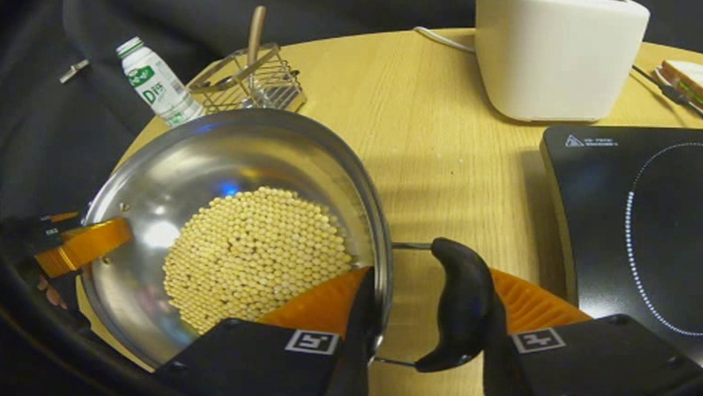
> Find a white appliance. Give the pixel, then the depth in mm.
column 555, row 50, 136 mm
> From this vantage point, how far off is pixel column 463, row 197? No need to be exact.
210 mm.
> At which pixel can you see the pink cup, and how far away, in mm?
I don't see a pink cup.
